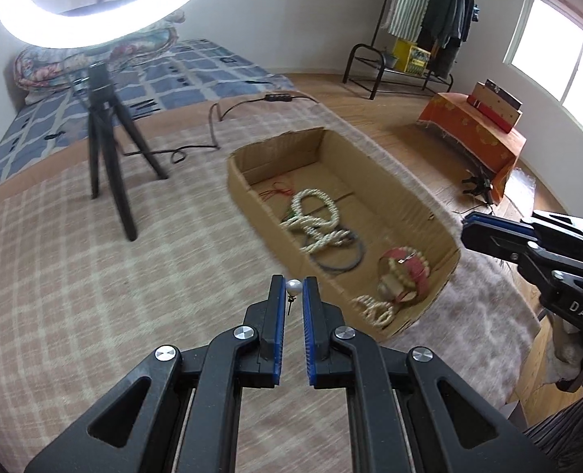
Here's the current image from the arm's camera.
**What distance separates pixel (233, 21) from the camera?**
Approximately 43.7 in.

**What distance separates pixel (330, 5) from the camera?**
Approximately 50.3 in.

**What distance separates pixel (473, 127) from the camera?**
Approximately 44.5 in.

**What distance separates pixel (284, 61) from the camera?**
Approximately 61.3 in.

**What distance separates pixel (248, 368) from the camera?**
Approximately 2.8 in.

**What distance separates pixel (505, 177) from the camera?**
Approximately 42.2 in.

